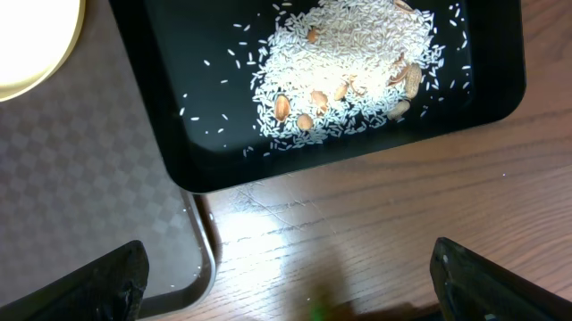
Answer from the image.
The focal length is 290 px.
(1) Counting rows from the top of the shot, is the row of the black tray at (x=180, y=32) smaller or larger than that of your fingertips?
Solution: The row number is smaller for the black tray at (x=180, y=32).
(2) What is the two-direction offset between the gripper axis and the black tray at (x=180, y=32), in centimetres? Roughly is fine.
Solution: You'd move 8 cm left and 7 cm up.
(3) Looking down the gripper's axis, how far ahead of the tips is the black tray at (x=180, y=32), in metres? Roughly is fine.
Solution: About 0.18 m, forward only.
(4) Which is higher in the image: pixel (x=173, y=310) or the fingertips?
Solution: In the image, the fingertips appear higher than pixel (x=173, y=310).
